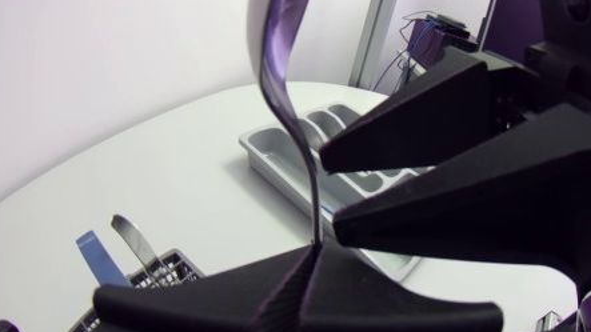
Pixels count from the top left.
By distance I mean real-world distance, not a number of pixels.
### dist the point at (123, 106) to the point at (399, 143)?
Approximately 26 inches

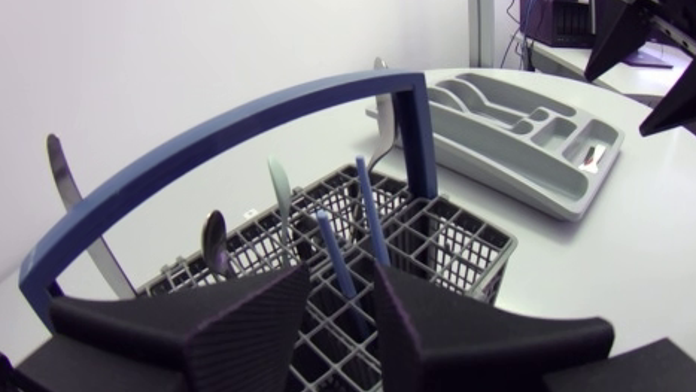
### dist the blue bail handle seen at (234, 124) to the spoon seen at (215, 237)?
Approximately 3 inches

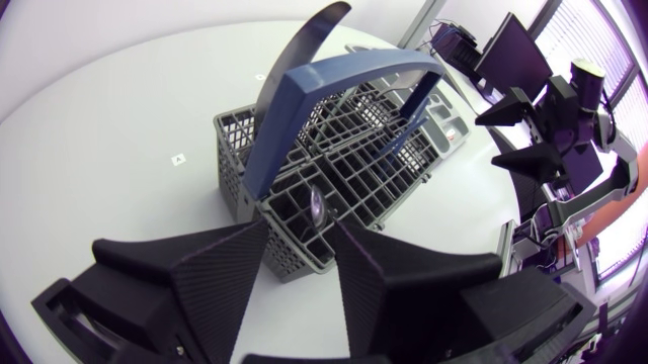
### dist the basket seen at (334, 171) to the point at (338, 143)?
Approximately 1 inch

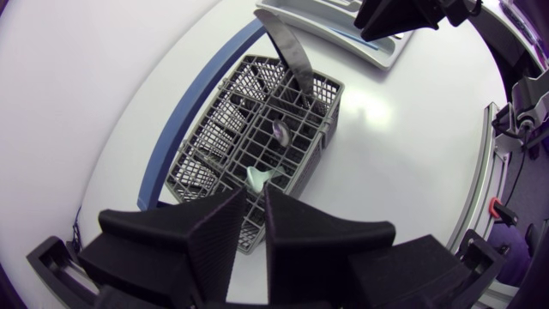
### dist the point at (197, 215) to the point at (189, 124)?
Approximately 3 inches

